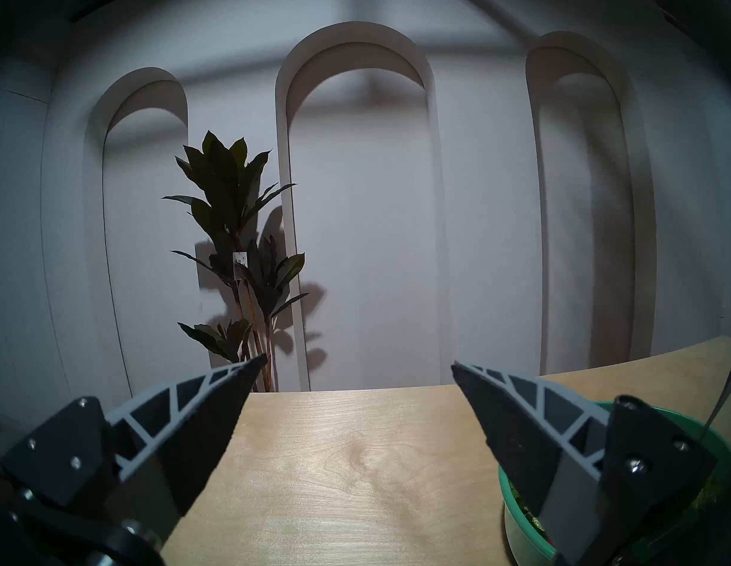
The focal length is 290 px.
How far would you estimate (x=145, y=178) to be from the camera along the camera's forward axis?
1.581 metres

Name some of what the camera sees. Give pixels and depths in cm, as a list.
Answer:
- bowl [523, 538]: 16.0 cm

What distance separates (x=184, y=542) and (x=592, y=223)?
2120 mm

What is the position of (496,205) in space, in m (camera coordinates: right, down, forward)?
(0.649, -0.387, 1.393)

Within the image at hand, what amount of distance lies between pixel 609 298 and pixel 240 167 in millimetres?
2141

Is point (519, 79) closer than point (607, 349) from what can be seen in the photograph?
Yes

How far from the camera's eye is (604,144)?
4.962 feet

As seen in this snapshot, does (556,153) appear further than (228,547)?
Yes

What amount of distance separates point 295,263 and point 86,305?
4.696 feet

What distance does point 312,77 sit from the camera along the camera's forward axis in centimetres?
151.1

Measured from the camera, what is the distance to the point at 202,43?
131.0 cm

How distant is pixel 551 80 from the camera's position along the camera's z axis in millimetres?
1489

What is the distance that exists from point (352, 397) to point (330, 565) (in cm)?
29.6

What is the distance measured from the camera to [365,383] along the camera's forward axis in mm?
1700

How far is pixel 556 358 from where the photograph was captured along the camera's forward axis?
164.3 cm

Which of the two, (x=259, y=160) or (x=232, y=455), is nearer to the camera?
(x=232, y=455)

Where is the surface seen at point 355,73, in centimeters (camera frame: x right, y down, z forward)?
(-5.6, -117.3, 150.5)

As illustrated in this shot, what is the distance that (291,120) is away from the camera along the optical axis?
1.543m
